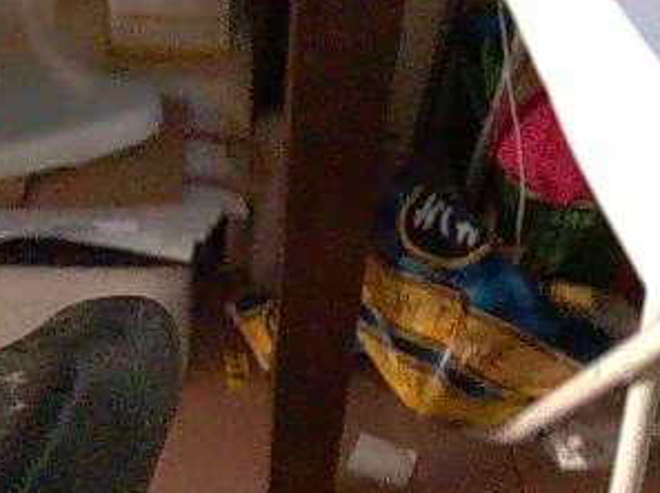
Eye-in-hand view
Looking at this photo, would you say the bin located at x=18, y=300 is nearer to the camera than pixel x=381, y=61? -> no
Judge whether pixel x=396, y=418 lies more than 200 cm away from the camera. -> no
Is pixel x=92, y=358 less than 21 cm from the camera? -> yes
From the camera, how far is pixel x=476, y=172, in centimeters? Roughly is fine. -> 103 cm
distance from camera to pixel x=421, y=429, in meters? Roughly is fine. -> 1.01 m
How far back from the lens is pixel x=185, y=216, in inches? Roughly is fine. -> 35 in
